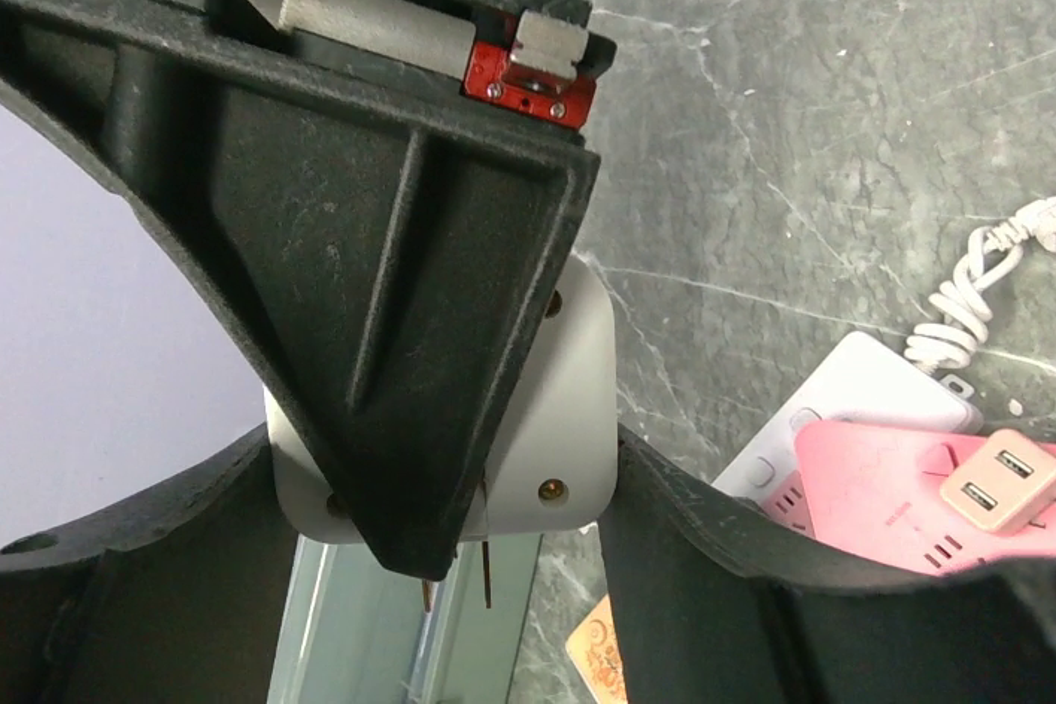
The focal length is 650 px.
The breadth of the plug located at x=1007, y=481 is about 38 millimeters.
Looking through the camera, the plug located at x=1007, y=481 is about 254 millimeters away.
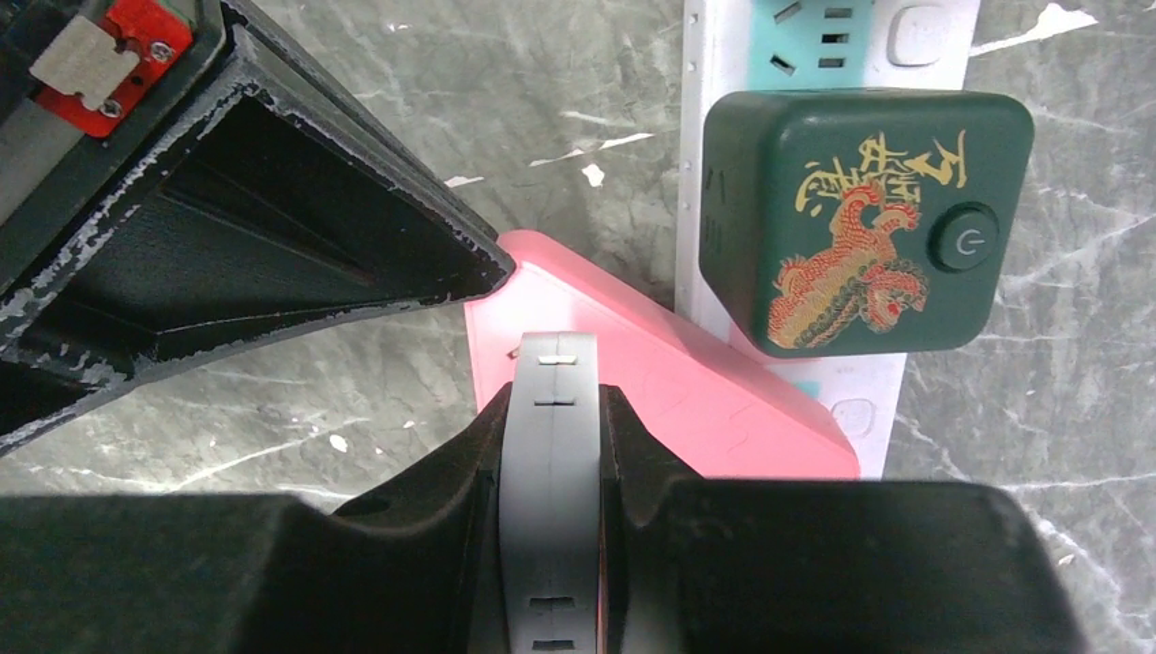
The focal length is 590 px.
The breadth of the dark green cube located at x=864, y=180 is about 74 millimeters.
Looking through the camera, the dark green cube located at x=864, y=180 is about 126 millimeters away.
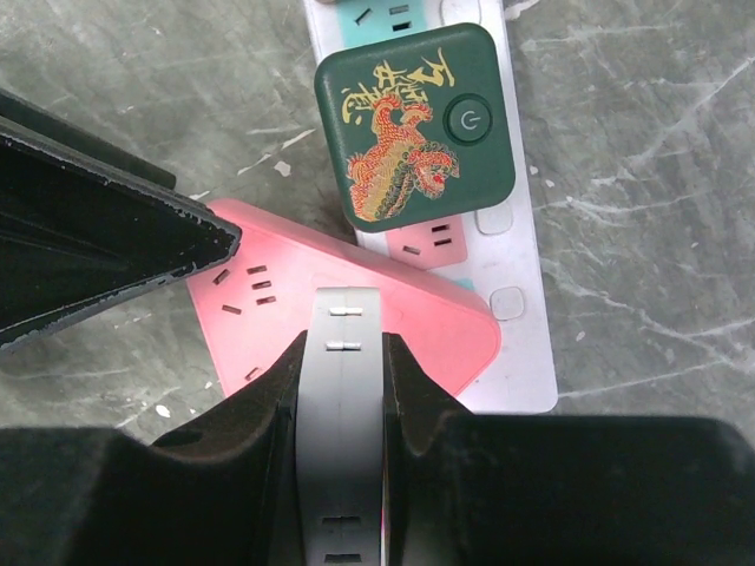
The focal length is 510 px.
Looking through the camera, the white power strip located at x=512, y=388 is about 246 millimeters away.
